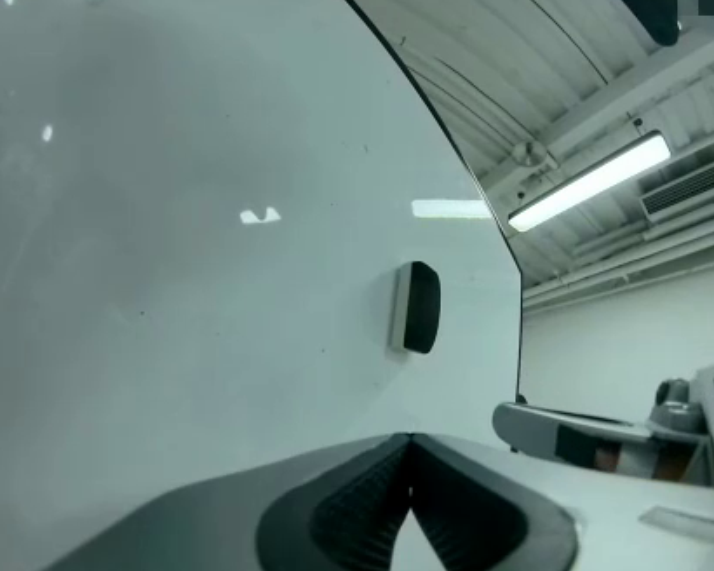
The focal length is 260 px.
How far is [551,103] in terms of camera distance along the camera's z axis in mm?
1051

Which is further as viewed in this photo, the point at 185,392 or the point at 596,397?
the point at 596,397

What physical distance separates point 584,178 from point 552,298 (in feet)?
4.43

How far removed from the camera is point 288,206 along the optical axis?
0.758 feet

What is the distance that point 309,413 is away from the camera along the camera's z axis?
0.708ft

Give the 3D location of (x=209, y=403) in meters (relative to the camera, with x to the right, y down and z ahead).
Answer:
(-0.105, 0.078, 0.167)

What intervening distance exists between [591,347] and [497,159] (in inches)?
66.77

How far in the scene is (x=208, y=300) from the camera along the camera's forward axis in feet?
0.59

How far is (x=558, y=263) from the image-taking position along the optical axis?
6.413ft

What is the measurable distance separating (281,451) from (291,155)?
0.26 m

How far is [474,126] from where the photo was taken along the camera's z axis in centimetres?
139.0

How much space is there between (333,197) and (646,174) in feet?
6.80

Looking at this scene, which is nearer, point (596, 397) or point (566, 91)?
point (566, 91)

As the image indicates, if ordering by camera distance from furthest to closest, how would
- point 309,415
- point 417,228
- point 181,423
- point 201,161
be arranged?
point 417,228 > point 309,415 > point 201,161 > point 181,423

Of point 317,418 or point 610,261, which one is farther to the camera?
point 610,261

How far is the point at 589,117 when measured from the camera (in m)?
0.91

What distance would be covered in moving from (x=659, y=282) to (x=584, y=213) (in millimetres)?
855

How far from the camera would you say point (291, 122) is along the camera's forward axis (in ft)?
0.79

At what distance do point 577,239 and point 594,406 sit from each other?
4.559 feet

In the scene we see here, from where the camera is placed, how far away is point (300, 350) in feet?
0.72

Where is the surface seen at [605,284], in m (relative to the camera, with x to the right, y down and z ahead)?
(2.060, -0.054, 1.608)

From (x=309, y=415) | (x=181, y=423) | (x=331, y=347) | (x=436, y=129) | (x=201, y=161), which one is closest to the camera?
(x=181, y=423)

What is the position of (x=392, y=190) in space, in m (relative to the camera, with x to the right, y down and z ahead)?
(0.043, -0.124, 0.333)
